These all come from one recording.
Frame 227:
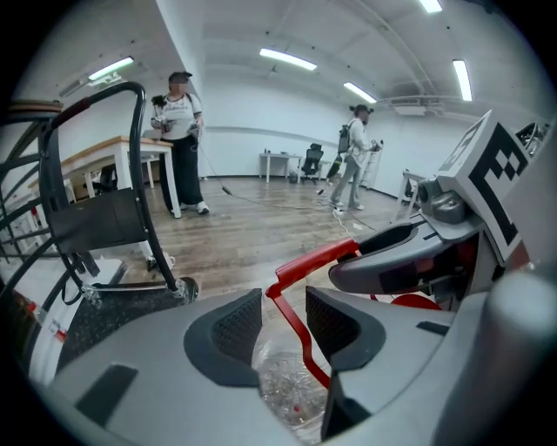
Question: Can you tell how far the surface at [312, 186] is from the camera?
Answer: 3.42 meters.

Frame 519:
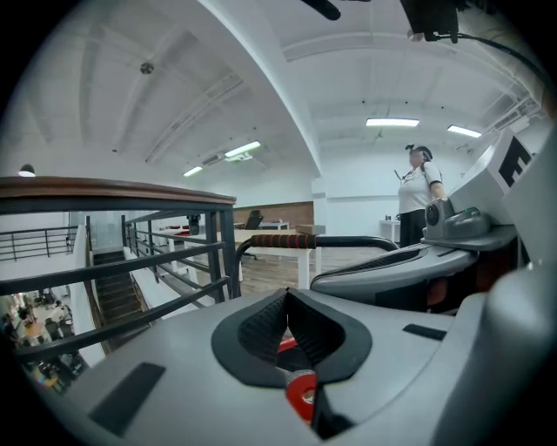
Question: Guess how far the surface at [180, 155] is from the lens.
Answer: 3.85 meters.

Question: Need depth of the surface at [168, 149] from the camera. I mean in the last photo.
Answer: 3.30 meters.

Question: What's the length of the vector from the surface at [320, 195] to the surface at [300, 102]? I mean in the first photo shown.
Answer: 3.25 meters.

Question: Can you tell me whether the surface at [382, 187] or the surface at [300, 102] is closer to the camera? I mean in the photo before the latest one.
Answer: The surface at [300, 102].

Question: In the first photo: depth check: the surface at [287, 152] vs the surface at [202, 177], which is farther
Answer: The surface at [287, 152].

